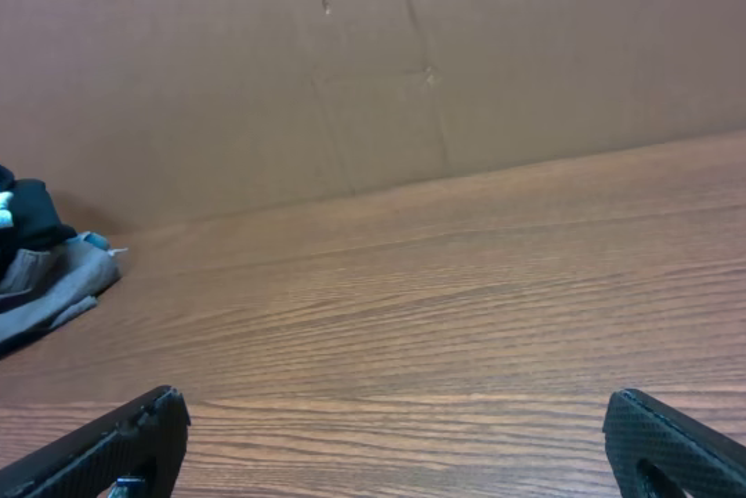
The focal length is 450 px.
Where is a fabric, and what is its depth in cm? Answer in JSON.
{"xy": [50, 285], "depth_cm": 56.8}
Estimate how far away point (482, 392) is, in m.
0.307
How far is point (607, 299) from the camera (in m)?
0.351
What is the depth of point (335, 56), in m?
0.569
